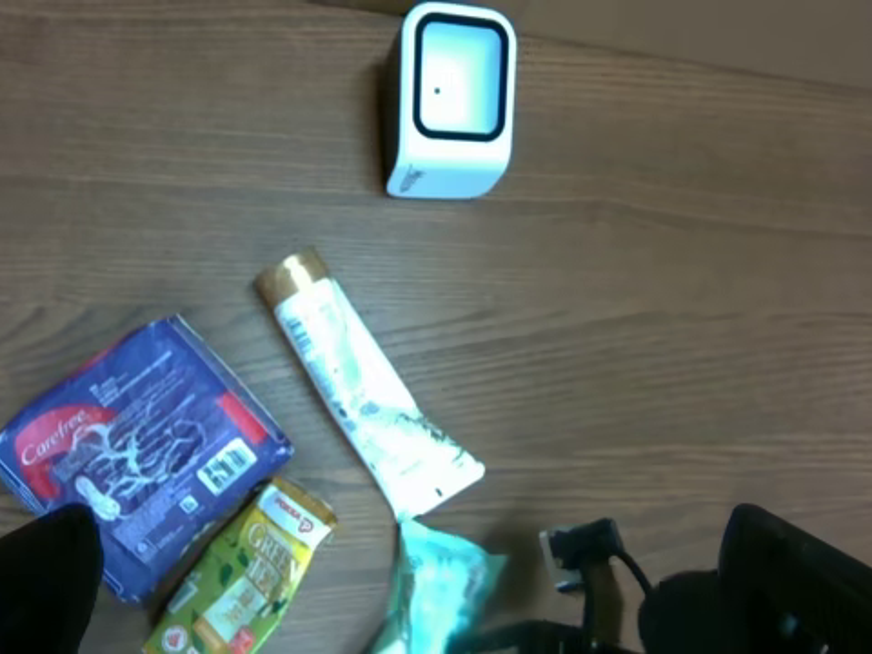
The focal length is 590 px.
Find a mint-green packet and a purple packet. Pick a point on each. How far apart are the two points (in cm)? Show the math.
Mint-green packet: pixel (447, 571), depth: about 43.3 cm
Purple packet: pixel (149, 442), depth: about 34.8 cm
Difference across the image: about 21.4 cm
Depth difference = 43.3 - 34.8 = 8.5 cm
Total distance = sqrt(difference across the image^2 + depth difference^2) = sqrt(21.4^2 + 8.5^2) = 23.0 cm
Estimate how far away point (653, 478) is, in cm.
51.3
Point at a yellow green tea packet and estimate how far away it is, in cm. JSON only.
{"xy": [235, 596], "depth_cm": 36.3}
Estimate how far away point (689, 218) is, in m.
0.565
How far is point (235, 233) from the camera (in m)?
0.439
